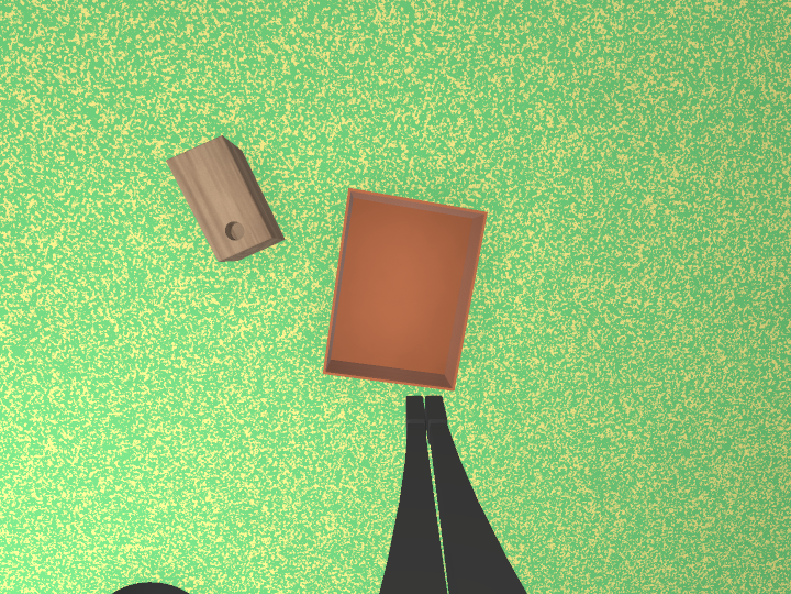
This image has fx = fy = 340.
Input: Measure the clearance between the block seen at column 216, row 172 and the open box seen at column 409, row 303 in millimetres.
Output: Approx. 40 mm
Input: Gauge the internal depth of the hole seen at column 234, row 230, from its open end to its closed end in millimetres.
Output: Approx. 8 mm
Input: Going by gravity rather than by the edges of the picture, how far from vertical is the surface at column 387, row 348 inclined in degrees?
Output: Approx. 90 deg
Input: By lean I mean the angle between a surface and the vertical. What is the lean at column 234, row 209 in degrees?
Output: Approx. 90 deg
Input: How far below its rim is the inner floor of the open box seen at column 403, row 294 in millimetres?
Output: Approx. 26 mm
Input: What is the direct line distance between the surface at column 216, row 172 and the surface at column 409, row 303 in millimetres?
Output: Approx. 142 mm
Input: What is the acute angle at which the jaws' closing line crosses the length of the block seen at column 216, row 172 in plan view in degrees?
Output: Approx. 67 deg
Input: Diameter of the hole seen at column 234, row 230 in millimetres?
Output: Approx. 11 mm
